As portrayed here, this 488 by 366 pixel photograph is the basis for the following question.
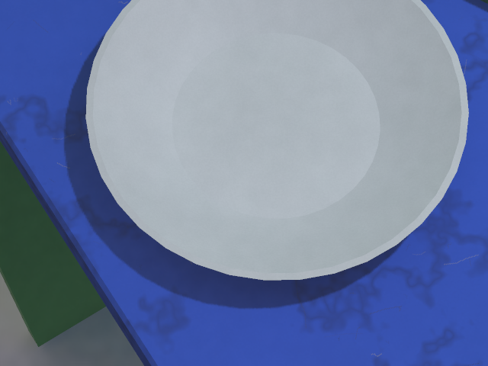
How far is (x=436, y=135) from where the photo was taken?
55.5 centimetres

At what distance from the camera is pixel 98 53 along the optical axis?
1.852ft

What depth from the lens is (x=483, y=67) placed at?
59.0cm

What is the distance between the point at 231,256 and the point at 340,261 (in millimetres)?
44

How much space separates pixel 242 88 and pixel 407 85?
0.073 m

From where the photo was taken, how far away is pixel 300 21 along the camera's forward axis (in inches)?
23.30

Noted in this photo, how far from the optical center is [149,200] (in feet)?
1.782

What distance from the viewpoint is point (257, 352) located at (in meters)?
0.534

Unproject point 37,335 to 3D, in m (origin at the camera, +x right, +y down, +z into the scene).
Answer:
(-0.206, 0.153, 1.304)

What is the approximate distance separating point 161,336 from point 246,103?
4.41 inches

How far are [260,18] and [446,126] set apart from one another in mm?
101

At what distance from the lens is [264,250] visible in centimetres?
53.7

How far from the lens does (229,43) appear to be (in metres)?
0.590

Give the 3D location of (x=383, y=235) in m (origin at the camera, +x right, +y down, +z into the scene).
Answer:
(0.057, 0.021, 0.532)

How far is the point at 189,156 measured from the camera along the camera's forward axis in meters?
0.567

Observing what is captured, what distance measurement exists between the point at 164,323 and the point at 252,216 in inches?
2.32

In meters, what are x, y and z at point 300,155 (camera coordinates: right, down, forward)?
(0.025, -0.012, 0.567)

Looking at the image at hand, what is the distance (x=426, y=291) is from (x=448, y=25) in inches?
5.13
